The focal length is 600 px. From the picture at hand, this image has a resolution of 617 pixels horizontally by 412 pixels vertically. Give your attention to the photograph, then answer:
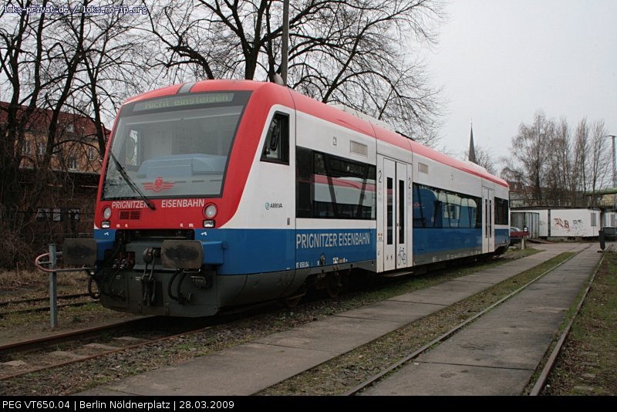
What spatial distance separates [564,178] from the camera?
72.2m

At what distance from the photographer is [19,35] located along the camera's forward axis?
16.8 metres

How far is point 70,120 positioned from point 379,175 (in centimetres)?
1050

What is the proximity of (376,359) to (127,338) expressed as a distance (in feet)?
10.8

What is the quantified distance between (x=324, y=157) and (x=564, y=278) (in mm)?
10010

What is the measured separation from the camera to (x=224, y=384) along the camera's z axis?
5.44 meters

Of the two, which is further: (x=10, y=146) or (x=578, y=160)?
(x=578, y=160)

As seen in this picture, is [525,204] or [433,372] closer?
[433,372]

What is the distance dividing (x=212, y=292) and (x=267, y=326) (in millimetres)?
1401

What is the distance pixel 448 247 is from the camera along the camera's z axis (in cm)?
1644

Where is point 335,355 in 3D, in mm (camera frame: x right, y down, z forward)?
(303, 1702, 6785)

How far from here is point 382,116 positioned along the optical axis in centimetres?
2406

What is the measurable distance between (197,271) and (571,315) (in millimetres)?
6129

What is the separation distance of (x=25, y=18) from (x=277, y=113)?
484 inches

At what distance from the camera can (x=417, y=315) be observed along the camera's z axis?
32.3 feet

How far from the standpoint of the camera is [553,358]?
6.48 m

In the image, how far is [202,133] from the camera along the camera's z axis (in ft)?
26.2

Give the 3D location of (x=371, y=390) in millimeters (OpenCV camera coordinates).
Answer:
(565, 1654, 5352)

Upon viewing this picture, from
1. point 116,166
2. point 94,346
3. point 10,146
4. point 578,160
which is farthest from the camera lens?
point 578,160

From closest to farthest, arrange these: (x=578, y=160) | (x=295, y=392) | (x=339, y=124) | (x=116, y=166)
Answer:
(x=295, y=392)
(x=116, y=166)
(x=339, y=124)
(x=578, y=160)

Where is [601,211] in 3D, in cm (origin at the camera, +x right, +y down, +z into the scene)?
(2812, 48, 5703)

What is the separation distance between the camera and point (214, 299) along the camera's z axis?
7.48 meters

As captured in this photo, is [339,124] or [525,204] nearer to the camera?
[339,124]
